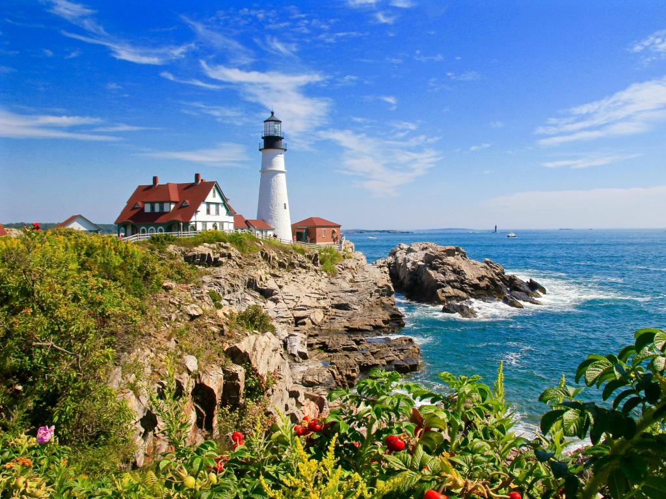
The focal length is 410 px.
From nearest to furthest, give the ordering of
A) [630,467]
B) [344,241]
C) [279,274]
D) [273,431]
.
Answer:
[630,467] → [273,431] → [279,274] → [344,241]

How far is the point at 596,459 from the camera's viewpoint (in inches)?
95.8

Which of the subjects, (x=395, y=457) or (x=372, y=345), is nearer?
(x=395, y=457)

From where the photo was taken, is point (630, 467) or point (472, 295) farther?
point (472, 295)

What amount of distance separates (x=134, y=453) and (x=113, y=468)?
1.21 m

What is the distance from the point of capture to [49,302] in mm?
9422

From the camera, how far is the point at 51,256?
10641 millimetres

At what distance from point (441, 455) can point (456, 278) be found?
153 feet

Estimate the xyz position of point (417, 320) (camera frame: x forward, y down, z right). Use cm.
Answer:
(3734, 644, 762)

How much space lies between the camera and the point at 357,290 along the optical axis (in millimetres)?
39469

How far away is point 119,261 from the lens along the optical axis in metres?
16.2

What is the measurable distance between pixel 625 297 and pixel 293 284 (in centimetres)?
3774

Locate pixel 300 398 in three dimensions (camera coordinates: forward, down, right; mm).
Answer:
(15789, 5707, -1231)

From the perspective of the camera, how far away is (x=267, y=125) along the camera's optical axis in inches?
1812

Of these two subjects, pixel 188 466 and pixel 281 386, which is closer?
pixel 188 466

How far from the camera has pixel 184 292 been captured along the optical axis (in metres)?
17.7

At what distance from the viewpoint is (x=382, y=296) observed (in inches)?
1609

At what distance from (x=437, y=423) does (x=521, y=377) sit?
75.6 ft

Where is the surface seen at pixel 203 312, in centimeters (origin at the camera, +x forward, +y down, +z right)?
(1611, 245, -504)

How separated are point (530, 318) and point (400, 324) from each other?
13.0 meters

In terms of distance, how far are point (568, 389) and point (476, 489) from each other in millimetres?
911

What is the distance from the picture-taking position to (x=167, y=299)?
15.9 meters

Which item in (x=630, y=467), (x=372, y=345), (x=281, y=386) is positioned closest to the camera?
(x=630, y=467)
